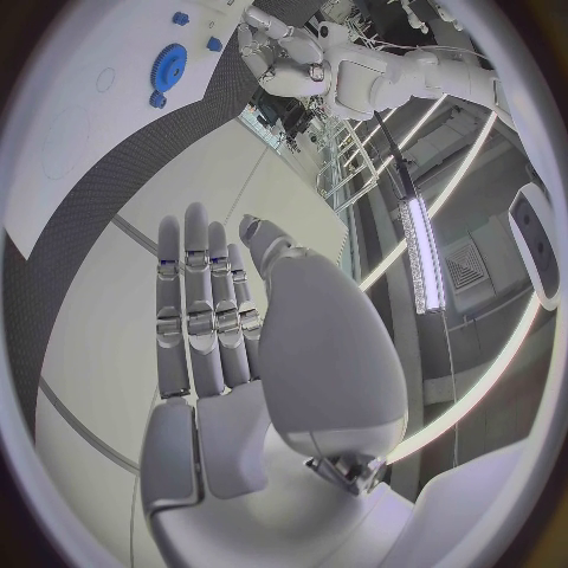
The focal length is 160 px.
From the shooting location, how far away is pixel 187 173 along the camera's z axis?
0.943 m

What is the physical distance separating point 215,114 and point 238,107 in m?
0.186

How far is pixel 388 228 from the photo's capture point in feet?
7.414

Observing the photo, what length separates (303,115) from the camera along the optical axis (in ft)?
4.968

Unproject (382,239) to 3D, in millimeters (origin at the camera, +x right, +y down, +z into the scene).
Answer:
(1736, -591, 2301)

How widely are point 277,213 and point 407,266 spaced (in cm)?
202.0

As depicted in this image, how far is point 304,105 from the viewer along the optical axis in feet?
4.739

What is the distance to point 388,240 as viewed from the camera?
220.0 cm

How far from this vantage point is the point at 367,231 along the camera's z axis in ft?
8.593

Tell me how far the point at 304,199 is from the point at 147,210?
4.033 feet

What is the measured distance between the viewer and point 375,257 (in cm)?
231.5

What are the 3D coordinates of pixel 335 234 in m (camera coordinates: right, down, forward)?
(0.568, -0.392, 1.513)

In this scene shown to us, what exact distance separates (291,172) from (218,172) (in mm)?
597

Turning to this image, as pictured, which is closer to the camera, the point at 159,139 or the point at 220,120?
the point at 159,139

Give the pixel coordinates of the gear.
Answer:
(169, 60)

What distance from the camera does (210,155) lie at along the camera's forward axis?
0.979 metres

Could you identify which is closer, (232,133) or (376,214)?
(232,133)

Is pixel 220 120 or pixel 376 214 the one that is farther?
pixel 376 214
